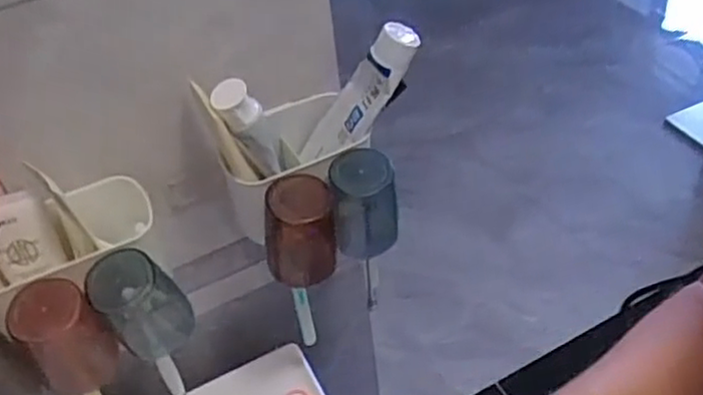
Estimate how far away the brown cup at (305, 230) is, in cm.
57.5
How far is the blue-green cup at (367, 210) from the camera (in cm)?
59.9
